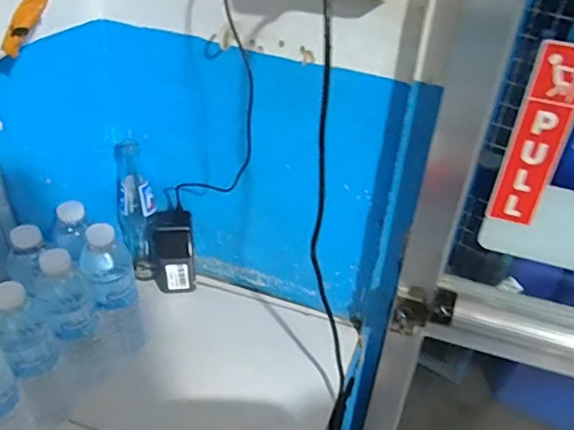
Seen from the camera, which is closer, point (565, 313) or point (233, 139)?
point (565, 313)

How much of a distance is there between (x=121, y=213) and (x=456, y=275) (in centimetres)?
48.5

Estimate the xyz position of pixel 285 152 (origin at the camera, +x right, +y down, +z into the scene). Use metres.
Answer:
(-0.001, -0.081, 0.702)

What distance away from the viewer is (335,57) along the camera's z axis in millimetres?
622

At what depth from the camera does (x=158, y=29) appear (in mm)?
673

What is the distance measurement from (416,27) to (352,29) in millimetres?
71

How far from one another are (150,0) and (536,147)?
472mm

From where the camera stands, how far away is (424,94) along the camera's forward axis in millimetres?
566

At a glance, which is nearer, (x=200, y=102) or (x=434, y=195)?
(x=200, y=102)

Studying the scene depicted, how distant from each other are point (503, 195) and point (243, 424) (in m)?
0.431

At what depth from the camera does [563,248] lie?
0.577m

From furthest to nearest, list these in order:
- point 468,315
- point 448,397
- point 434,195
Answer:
point 448,397 → point 434,195 → point 468,315

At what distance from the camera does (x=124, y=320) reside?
28.37 inches

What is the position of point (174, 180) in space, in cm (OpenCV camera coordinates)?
(-16.0, -4.8, 77.2)

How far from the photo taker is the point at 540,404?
60.82 inches

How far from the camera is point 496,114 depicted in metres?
0.537

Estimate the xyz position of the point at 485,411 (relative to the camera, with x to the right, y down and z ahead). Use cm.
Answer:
(60.3, 59.7, 151.0)

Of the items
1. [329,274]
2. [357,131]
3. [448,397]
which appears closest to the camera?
[357,131]

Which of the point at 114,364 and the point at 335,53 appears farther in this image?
the point at 114,364

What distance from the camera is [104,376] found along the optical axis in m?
0.672

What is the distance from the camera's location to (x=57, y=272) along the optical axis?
1.942 ft

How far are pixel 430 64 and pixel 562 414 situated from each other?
1.422m

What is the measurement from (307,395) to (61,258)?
360 millimetres
